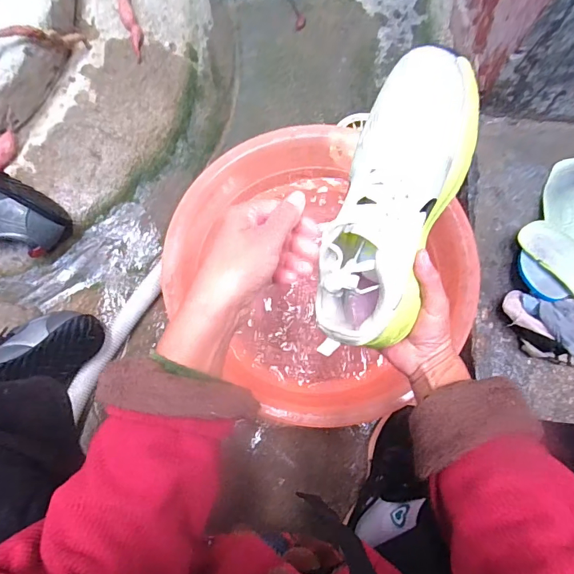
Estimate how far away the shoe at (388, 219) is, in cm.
37.2
